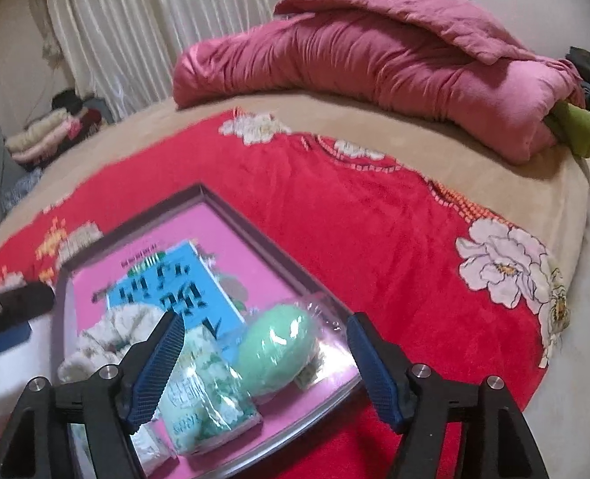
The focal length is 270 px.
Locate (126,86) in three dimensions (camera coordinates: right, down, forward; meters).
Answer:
(-1.593, -1.514, 1.983)

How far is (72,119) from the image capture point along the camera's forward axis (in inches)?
49.84

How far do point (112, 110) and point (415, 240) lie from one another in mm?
2860

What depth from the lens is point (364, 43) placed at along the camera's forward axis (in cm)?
45.2

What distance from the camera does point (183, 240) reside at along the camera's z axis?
294 millimetres

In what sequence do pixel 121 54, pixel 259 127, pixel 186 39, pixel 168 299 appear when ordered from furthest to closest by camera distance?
pixel 186 39
pixel 121 54
pixel 259 127
pixel 168 299

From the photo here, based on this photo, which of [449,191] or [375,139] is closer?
[449,191]

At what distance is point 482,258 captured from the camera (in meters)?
0.209

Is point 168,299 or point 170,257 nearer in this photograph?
point 168,299

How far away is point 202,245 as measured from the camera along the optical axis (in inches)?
11.04

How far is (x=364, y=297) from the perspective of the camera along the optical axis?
0.200 meters

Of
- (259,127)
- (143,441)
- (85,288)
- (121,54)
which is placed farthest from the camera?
(121,54)

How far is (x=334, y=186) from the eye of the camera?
31.7 cm

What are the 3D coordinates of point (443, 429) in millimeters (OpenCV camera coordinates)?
(39, 47, 49)

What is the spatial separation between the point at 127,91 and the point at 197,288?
9.109ft

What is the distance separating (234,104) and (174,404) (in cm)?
88.6

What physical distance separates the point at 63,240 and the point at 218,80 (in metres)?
0.767

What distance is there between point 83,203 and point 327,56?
0.654 meters

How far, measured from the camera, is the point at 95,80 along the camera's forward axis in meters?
1.732

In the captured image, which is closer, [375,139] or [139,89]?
[375,139]

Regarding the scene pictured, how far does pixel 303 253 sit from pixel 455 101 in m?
0.356

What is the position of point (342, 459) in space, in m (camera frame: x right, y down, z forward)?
(0.031, 0.123, 0.116)

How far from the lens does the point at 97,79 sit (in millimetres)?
1736
